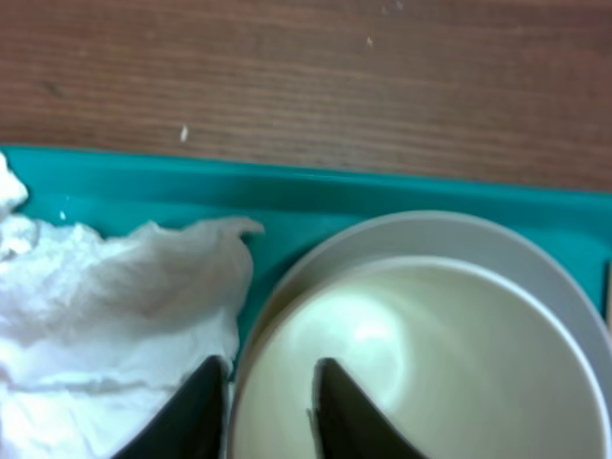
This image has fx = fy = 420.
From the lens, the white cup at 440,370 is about 0.150 m away.
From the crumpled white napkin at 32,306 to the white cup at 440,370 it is 0.141 m.
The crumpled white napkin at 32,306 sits 0.129 m from the camera.
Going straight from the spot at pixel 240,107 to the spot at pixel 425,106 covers 0.082 m.
